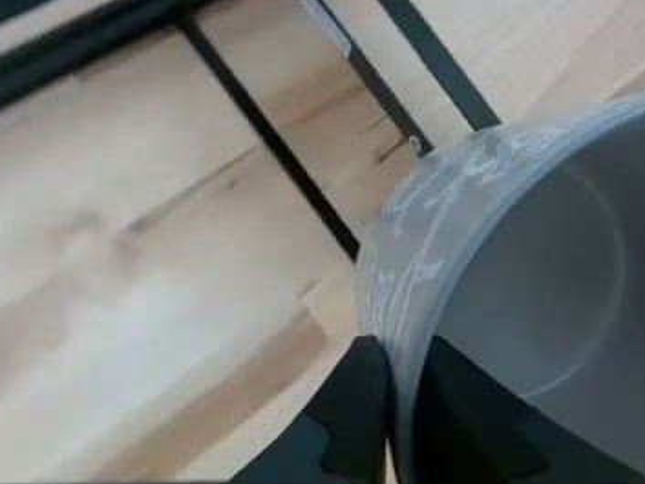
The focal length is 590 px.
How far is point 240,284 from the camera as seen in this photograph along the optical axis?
358mm

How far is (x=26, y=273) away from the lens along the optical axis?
33.0 centimetres

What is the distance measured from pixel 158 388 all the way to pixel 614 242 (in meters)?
0.254

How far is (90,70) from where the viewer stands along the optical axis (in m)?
0.367

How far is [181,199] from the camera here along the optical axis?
0.362 meters

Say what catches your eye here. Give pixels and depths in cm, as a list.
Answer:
- mug (538,302): 17.0 cm

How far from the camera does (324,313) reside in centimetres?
36.5

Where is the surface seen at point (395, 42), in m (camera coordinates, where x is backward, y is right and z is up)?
(-0.246, 0.030, 0.082)

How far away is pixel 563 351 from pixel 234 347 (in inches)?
8.51

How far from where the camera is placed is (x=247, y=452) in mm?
335

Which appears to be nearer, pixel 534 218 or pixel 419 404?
pixel 419 404

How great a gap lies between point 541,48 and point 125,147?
23.9 cm

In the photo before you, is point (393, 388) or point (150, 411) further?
point (150, 411)

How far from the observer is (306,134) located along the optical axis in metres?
0.392

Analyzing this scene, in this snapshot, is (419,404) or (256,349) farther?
(256,349)

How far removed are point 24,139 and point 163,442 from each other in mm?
191

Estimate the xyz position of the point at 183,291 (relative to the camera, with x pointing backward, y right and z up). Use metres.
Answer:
(-0.349, -0.081, -0.029)

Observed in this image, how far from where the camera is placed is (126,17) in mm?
367
